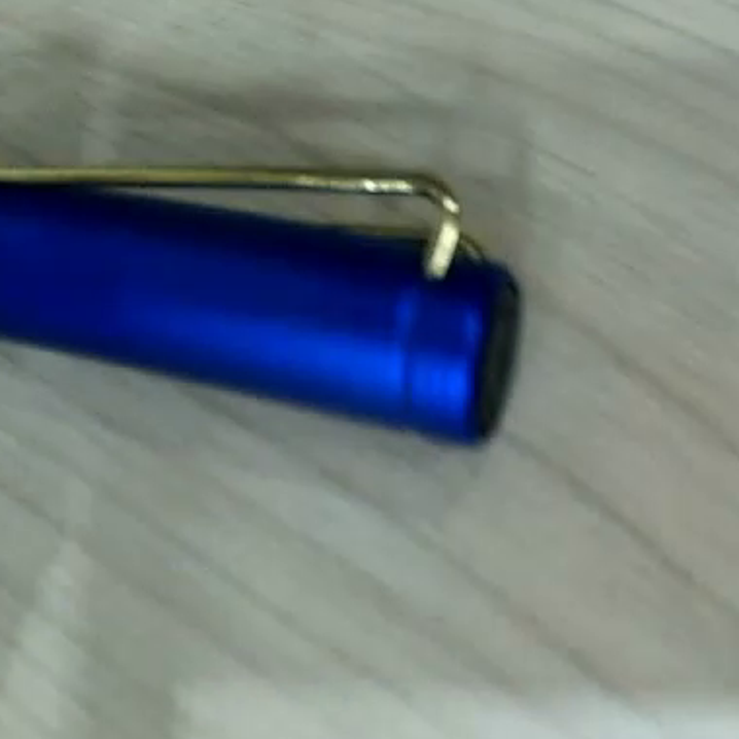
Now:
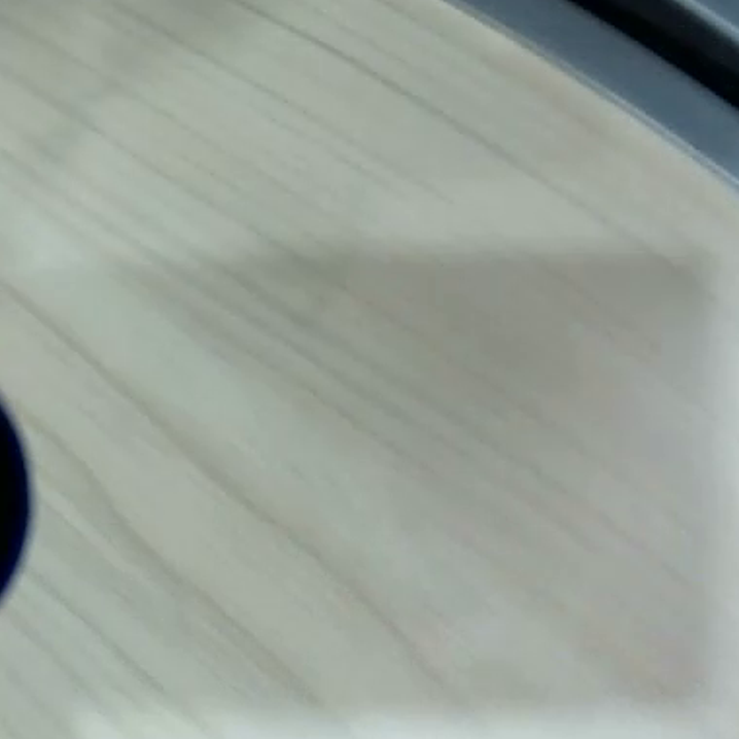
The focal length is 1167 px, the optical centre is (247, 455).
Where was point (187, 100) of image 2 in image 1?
out of view
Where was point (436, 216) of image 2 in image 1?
out of view
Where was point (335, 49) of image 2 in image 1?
out of view
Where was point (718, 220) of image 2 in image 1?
out of view
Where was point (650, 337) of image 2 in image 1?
out of view
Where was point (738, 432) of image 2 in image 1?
out of view
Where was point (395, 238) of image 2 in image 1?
out of view
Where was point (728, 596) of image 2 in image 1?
out of view
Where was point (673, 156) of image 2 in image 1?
out of view
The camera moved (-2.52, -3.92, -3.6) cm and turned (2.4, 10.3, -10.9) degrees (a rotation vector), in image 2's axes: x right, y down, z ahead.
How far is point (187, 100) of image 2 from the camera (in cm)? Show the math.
Match in image 1: out of view, so can't triangulate
Depth by eye ≈ 10.7 cm
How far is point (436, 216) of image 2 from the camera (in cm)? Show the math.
Match in image 1: out of view, so can't triangulate
Depth by eye ≈ 10.1 cm
